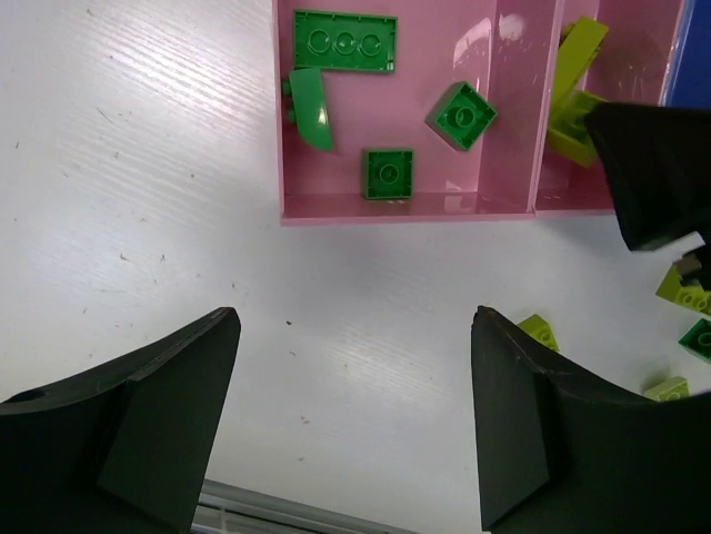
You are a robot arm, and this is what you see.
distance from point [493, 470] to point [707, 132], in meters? 0.161 meters
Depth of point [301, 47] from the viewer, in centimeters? 26.4 centimeters
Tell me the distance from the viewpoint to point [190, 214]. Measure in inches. 11.7 inches
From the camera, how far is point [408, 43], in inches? 11.1 inches
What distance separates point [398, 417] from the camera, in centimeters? 38.0 centimeters
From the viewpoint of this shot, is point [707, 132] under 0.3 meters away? yes
